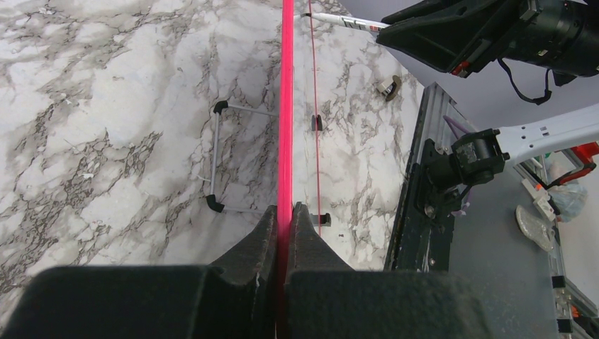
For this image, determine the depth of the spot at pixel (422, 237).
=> 55.2 cm
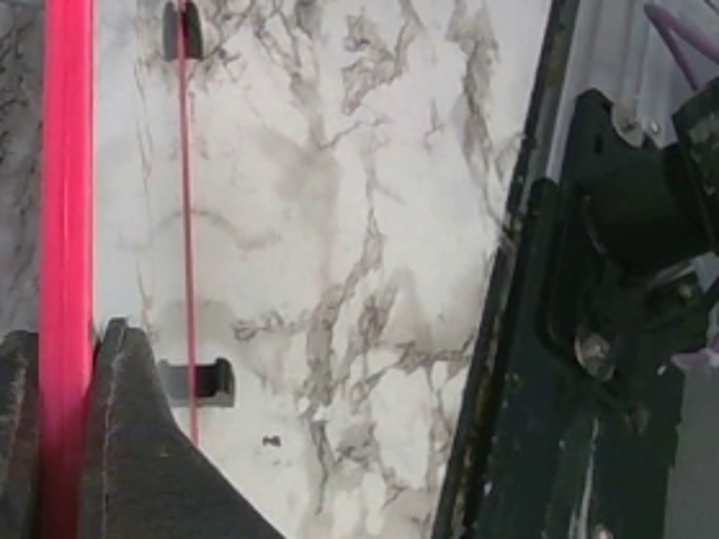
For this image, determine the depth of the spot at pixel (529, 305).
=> 60.5 cm
